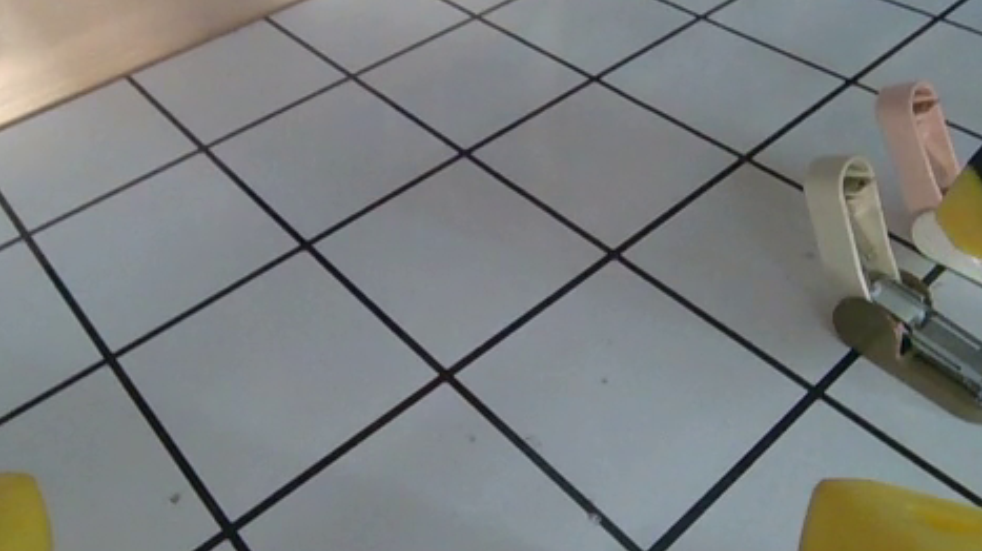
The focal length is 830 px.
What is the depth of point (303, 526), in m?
0.287
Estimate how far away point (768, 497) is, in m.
0.285
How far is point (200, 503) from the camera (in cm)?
29.6
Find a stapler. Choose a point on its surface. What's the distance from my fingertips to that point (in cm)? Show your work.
Where the fingertips would meet: at (424, 520), depth ≈ 9.4 cm
Stapler: at (886, 316), depth ≈ 31.2 cm
Forward = object depth - fingertip depth = 31.2 - 9.4 = 21.8 cm
Right of the fingertips ≈ 17.8 cm
Down from the fingertips ≈ 0.3 cm
Distance = sqrt(forward^2 + right^2 + down^2) = sqrt(21.8^2 + 17.8^2 + 0.3^2) = 28.1 cm
